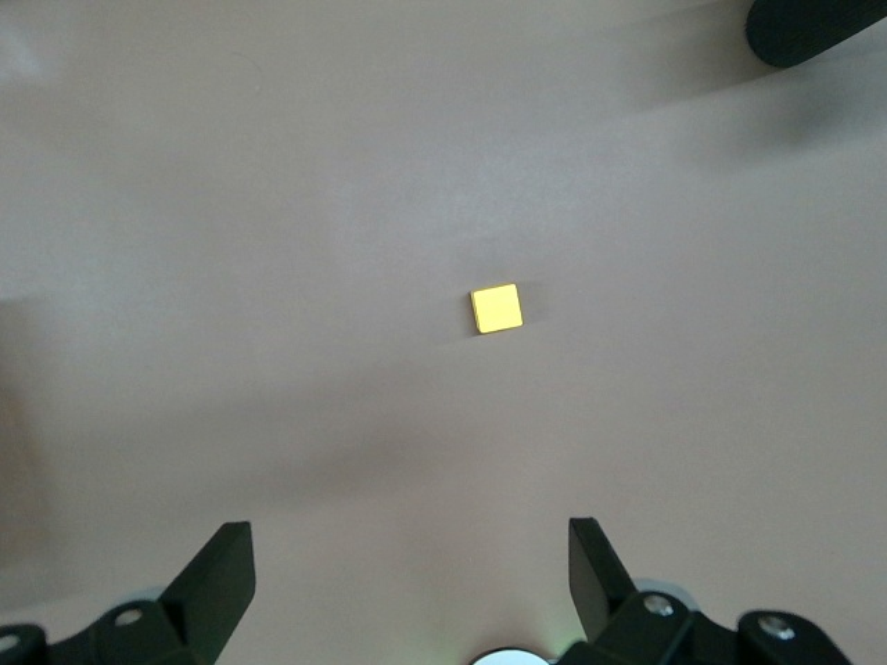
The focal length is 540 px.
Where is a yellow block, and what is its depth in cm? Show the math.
Position in the image: (496, 304)
Opposite edges: (474, 313), (519, 304)
Span in the image = sqrt((519 - 474)^2 + (313 - 304)^2) = 46 px
Actual span: about 5.3 cm
Depth = focal length * actual span / span in the image = 540 * 5.3 / 46 = 62.2 cm
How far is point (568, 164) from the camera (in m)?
0.65
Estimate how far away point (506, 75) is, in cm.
63.4
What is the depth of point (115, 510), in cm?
68.9
